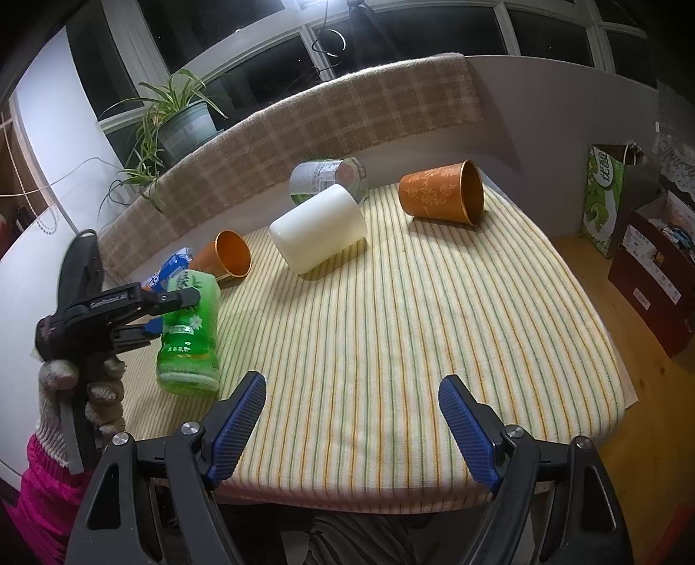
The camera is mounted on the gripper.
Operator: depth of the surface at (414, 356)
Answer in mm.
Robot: 201
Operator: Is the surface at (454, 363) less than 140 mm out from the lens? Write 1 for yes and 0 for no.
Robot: 0
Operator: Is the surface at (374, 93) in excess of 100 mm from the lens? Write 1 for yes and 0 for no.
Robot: 1
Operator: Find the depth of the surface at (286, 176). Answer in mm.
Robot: 427
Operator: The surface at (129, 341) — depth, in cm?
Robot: 21.5
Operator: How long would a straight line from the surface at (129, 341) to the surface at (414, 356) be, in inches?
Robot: 11.3
